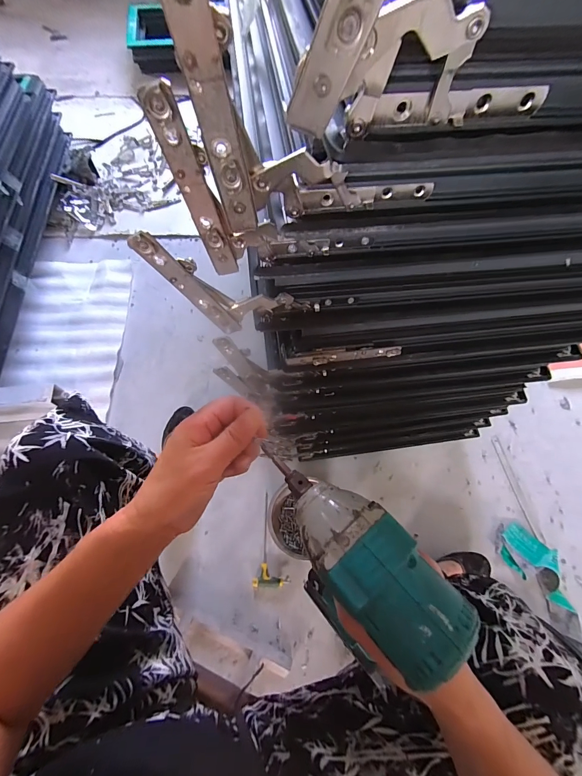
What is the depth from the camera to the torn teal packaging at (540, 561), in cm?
79.3
